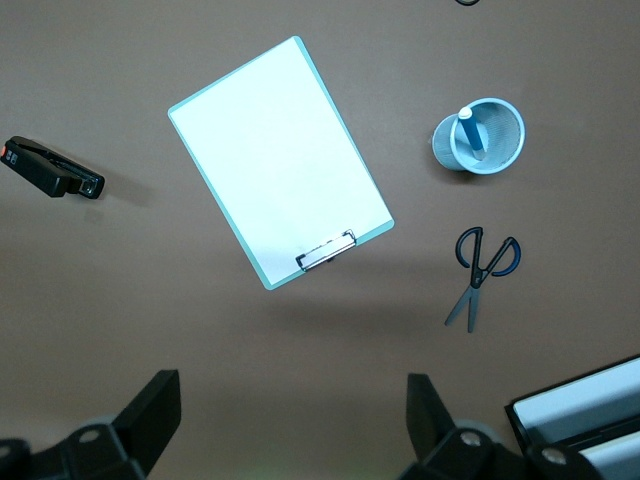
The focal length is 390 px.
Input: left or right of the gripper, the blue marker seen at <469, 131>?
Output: right
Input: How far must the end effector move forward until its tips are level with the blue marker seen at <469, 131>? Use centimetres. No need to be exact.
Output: 34
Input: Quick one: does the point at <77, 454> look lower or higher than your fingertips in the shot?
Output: lower
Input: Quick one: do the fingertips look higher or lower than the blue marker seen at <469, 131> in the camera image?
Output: lower
